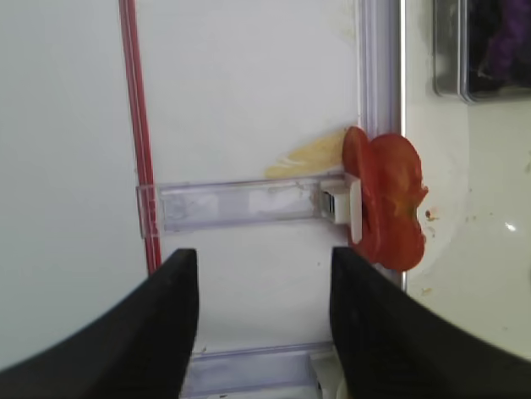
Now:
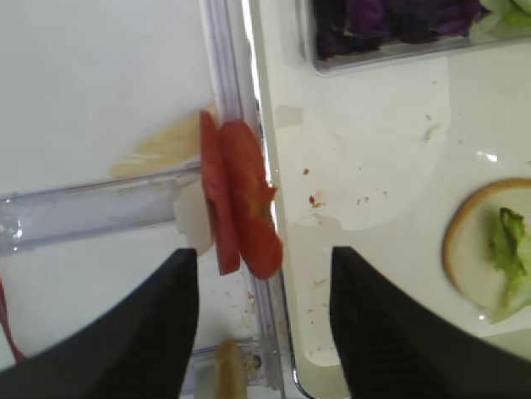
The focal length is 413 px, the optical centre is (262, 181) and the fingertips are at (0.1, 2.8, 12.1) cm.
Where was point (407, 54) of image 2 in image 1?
[524, 96]
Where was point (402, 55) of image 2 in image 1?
[520, 96]
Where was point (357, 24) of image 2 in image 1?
[492, 68]
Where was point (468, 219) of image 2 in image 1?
out of view
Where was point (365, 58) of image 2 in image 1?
[494, 94]
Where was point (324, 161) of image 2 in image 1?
[440, 181]
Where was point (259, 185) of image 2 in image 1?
[410, 188]
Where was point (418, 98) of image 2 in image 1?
[524, 135]
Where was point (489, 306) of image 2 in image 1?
out of view
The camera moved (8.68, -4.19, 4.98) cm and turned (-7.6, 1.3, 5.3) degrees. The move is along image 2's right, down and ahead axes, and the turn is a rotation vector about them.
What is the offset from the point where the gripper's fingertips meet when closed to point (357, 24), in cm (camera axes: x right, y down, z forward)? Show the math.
Match in image 1: (492, 68)
Lens distortion: small
Corrected for the turn = (492, 68) rotated by (7.6, -1.3, -5.3) degrees = (477, -13)
Parallax in x = 477 − 357 = 120 px
Pixels from centre = 477 − 262 = 215 px
Depth = (focal length × move right − pixels from centre × move ahead) / parallax = (413 × 8.68 − 215 × 4.98) / 120 = (3584.84 − 1070.7) / 120 = 2514.14 / 120 = 21.0 cm
Right of the camera = (x − centre x) × depth / focal length = (357 − 262) × 21.0 / 413 = 4.8 cm
Down from the camera = (y − centre y) × depth / focal length = (24 − 181) × 21.0 / 413 = -8.0 cm
From the fingertips = (right, down, depth) − fingertips = (4.8, -8.0, 21.0) − (0.1, 2.8, 12.1) = (4.7, -10.8, 8.9) cm
Would the fingertips close on that exact spot? no
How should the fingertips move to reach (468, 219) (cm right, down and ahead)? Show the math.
Match in image 1: out of view, so can't triangulate
Depth by eye ≈ 27.4 cm
Right of the camera ≈ 13.5 cm
Down from the camera ≈ 2.5 cm
From the fingertips = (right, down, depth) − fingertips = (13.5, 2.5, 27.4) − (0.1, 2.8, 12.1) = (13.4, -0.3, 15.3) cm
Would the fingertips close on that exact spot? no
